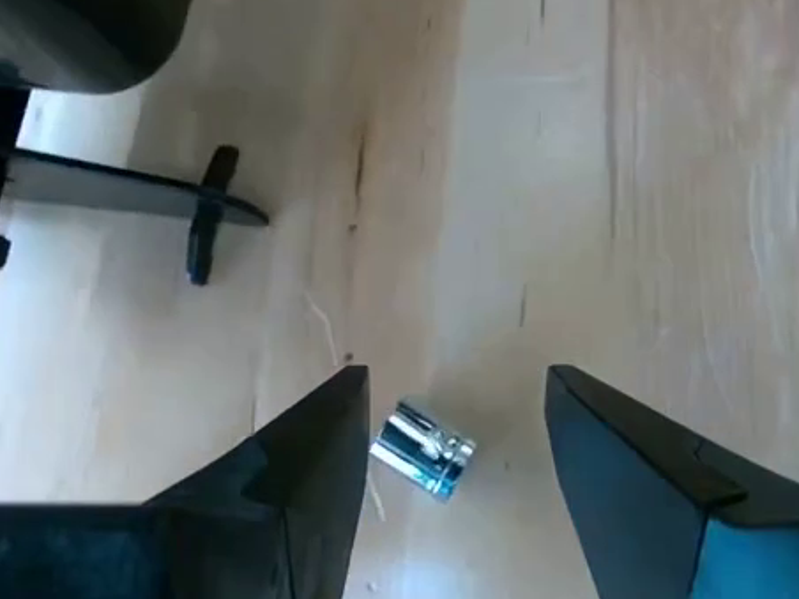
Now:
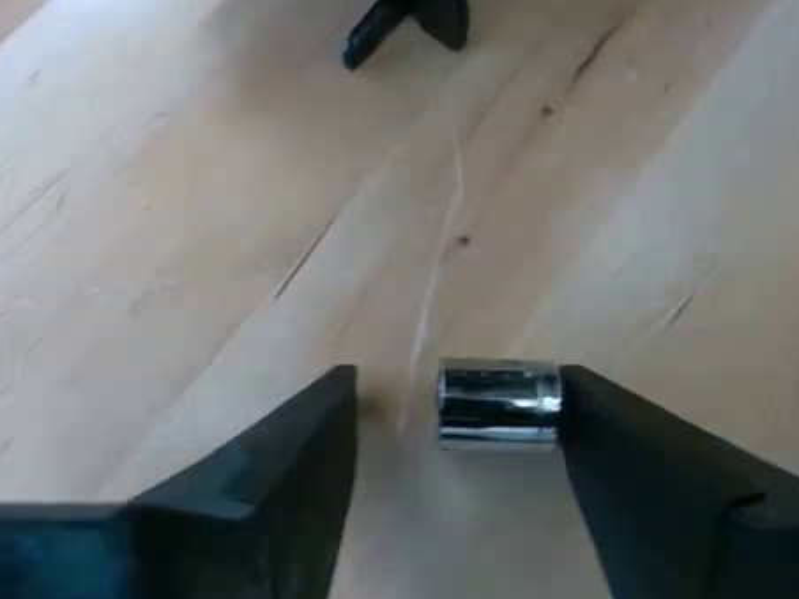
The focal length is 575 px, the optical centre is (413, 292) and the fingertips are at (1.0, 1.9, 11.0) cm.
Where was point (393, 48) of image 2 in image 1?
[223, 253]
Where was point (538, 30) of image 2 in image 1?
[314, 171]
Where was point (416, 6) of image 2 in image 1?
[219, 219]
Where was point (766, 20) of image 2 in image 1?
[462, 66]
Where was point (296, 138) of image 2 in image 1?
[196, 355]
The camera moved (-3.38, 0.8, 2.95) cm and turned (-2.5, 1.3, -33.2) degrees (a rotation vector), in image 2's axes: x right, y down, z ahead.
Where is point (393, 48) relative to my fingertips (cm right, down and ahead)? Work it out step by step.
Match in image 1: (223, 253)
Lens distortion: small
Without the rotation = (223, 253) rotated by (2.5, -1.3, 33.2) degrees = (268, 126)
Parallax in x = 268 - 393 = -125 px
Pixels from centre = 268 - 413 = -145 px
Depth = (focal length * move right - pixels from centre * move ahead) / parallax = (575 * (-3.38) - (-145) * 2.95) / (-125) = (-1943.5 - (-427.75)) / (-125) = -1515.75 / (-125) = 12.1 cm
Right of the camera = (x - centre x) * depth / focal length = (393 - 413) * 12.1 / 575 = -0.4 cm
Down from the camera = (y - centre y) * depth / focal length = (48 - 292) * 12.1 / 575 = -5.1 cm
From the fingertips = (right, down, depth) - fingertips = (-0.4, -5.1, 12.1) - (1.0, 1.9, 11.0) = (-1.4, -7.0, 1.1) cm
Between the fingers? no
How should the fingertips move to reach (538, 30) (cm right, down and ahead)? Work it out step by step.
Match in image 1: (314, 171)
Lens distortion: small
Without the rotation = (314, 171) rotated by (2.5, -1.3, 33.2) degrees = (391, 107)
Parallax in x = 391 - 538 = -147 px
Pixels from centre = 391 - 413 = -22 px
Depth = (focal length * move right - pixels from centre * move ahead) / parallax = (575 * (-3.38) - (-22) * 2.95) / (-147) = (-1943.5 - (-64.9)) / (-147) = -1878.6 / (-147) = 12.8 cm
Right of the camera = (x - centre x) * depth / focal length = (538 - 413) * 12.8 / 575 = 2.8 cm
Down from the camera = (y - centre y) * depth / focal length = (30 - 292) * 12.8 / 575 = -5.8 cm
From the fingertips = (right, down, depth) - fingertips = (2.8, -5.8, 12.8) - (1.0, 1.9, 11.0) = (1.8, -7.7, 1.8) cm
Between the fingers? no
